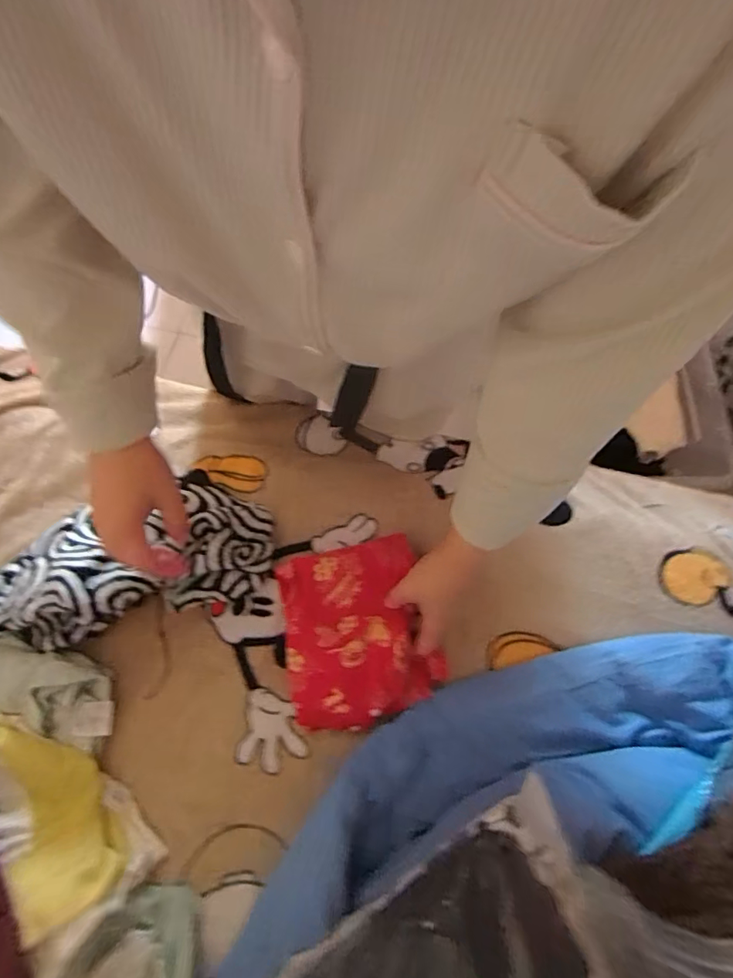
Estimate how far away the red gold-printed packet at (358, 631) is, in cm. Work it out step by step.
Edges: (331, 549), (368, 729)
Actual size ≈ 17.7 cm
Size in the image = √((368 - 331)² + (729 - 549)²) = 184 px
Focal length ≈ 500 px
Distance from the camera = focal length × actual size / size in the image = 500 × 17.7 / 184 = 48.1 cm
